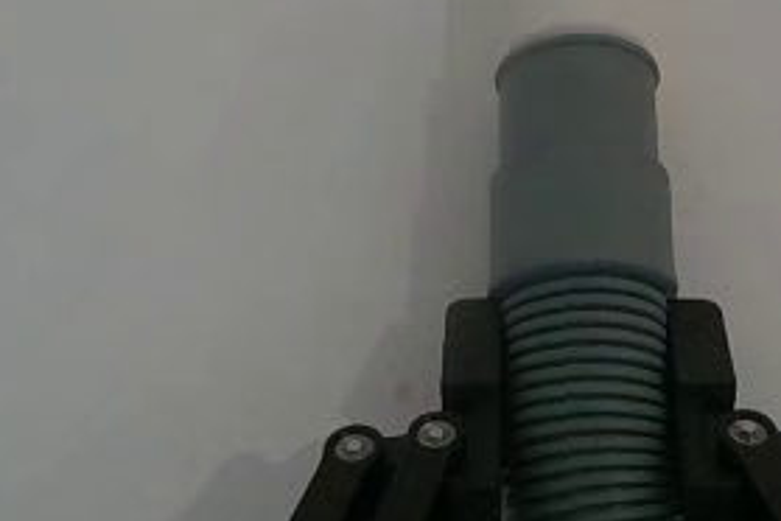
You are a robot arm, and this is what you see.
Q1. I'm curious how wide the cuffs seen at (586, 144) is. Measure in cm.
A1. 2.2

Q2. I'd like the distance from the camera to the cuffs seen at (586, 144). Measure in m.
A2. 0.150

